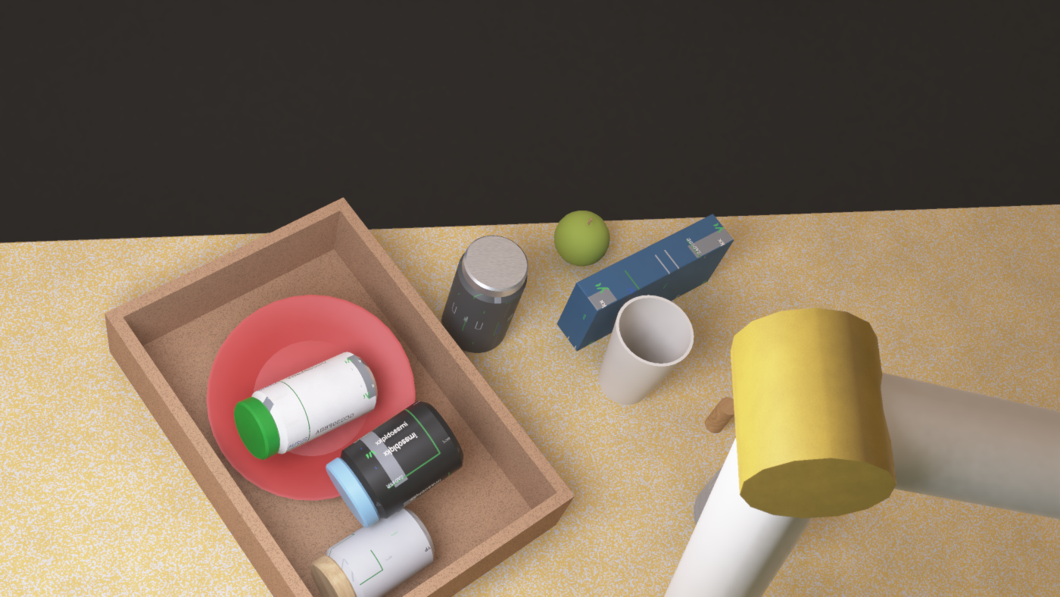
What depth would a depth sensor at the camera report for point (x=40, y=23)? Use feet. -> 7.2 feet
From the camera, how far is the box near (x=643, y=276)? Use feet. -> 4.3 feet
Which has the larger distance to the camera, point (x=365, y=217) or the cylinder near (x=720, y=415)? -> point (x=365, y=217)
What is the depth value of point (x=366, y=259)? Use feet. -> 4.2 feet
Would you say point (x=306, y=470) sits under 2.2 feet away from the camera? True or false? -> false
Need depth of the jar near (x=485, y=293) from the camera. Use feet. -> 4.0 feet
